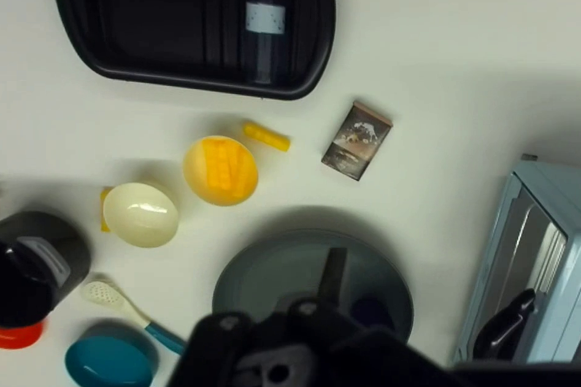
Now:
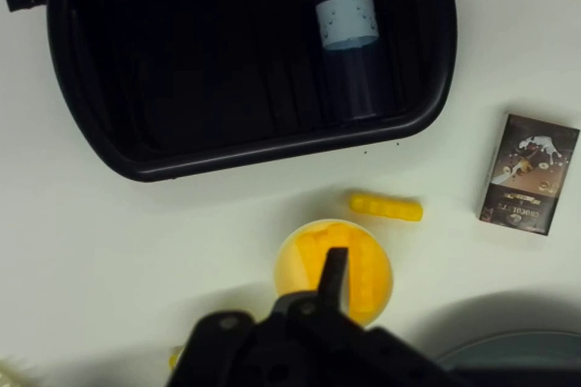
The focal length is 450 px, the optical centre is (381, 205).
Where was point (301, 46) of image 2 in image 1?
[233, 18]
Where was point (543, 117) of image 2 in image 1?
[373, 112]
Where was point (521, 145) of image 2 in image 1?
[355, 125]
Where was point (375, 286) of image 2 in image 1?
[245, 184]
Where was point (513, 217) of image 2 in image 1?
[341, 165]
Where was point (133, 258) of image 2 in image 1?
[86, 121]
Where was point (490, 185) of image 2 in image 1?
[332, 143]
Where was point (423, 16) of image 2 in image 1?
[314, 29]
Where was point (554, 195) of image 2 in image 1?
[367, 159]
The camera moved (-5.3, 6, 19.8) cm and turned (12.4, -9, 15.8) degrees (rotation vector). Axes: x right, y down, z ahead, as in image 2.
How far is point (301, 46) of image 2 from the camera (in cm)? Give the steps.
Same point in image 1: (233, 18)
Lens distortion: small
Corrected for the turn = (233, 18) rotated by (-12.4, 9, -15.8) degrees = (285, 161)
Shift in y = 161 - 46 = 115 px
Pixels from centre = 161 - 205 = -44 px
Depth = (focal length * move down - pixels from centre * move ahead) / shift = (450 * 6 - (-44) * 19.8) / 115 = (2700 - (-871.2)) / 115 = 3571.2 / 115 = 31.1 cm
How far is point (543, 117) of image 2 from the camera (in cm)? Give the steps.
Same point in image 1: (373, 112)
Lens distortion: small
Corrected for the turn = (373, 112) rotated by (-12.4, 9, -15.8) degrees = (431, 205)
Shift in x = 431 - 543 = -112 px
Pixels from centre = 431 - 381 = 50 px
Depth = (focal length * move right - pixels from centre * move ahead) / shift = (450 * (-5.3) - 50 * 19.8) / (-112) = (-2385 - 990) / (-112) = -3375 / (-112) = 30.1 cm
